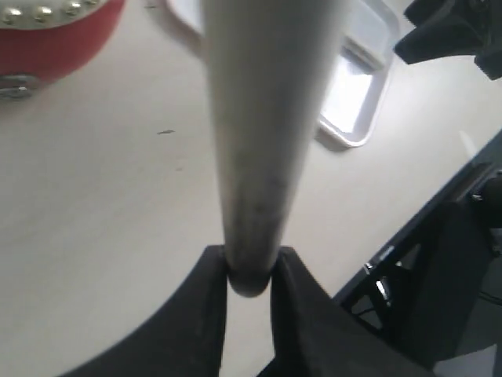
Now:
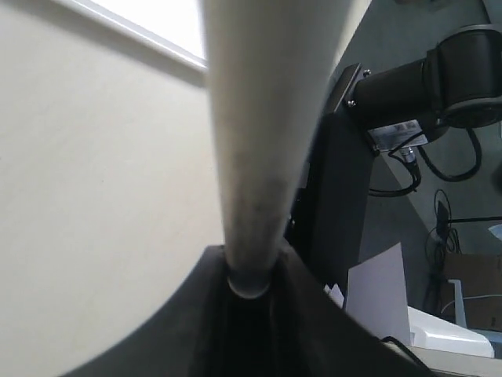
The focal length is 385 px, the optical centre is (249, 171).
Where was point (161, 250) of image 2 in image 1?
hidden
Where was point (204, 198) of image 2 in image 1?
[311, 242]
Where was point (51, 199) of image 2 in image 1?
[202, 207]
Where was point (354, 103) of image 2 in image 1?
[480, 198]
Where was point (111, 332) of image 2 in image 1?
hidden
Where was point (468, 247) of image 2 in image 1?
out of view
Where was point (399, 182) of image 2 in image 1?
out of view
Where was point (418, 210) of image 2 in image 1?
out of view
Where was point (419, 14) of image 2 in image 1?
out of view
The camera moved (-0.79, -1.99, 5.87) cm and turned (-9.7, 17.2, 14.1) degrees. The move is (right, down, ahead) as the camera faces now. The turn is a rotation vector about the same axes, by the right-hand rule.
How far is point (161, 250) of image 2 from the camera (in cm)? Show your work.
Same point in image 1: hidden, so can't triangulate
Depth ≈ 28.8 cm
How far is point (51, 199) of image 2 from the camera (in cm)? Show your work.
Same point in image 1: (202, 207)
Lens distortion: small
Without the rotation = (202, 207) rotated by (9.7, -17.2, -14.1) degrees = (81, 168)
Disparity in y = 168 − 199 = -31 px
Pixels from centre = 168 − 171 = -3 px
Depth = (focal length × move down − pixels from centre × move ahead) / disparity = (385 × (-1.99) − (-3) × 5.87) / (-31) = (-766.15 − (-17.61)) / (-31) = -748.54 / (-31) = 24.1 cm
